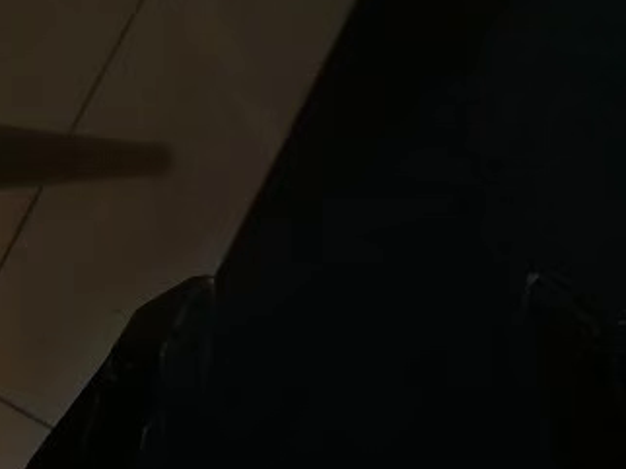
[request] I need the actual distance from point (x=308, y=51) to point (x=12, y=333), not the on-screen one.
[reply] approx 389 mm
[request] What's the depth to point (x=12, y=333)?
[reply] Roughly 747 mm from the viewpoint.
[request] Based on this photo, what's the distance between point (x=37, y=466) and point (x=104, y=12)?
[reply] Estimated: 758 mm.
[request] Point (x=104, y=12): more than 400 mm from the lens or not?
[reply] Yes.
